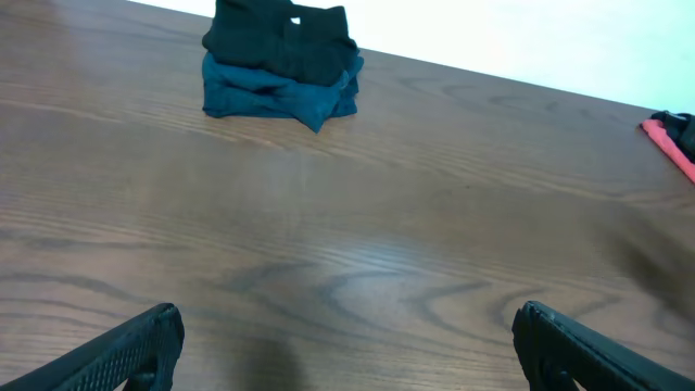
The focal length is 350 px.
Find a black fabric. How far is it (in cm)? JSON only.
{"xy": [254, 39], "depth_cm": 50.6}
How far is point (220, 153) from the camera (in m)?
0.492
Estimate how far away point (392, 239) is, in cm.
46.0
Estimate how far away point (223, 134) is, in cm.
51.7
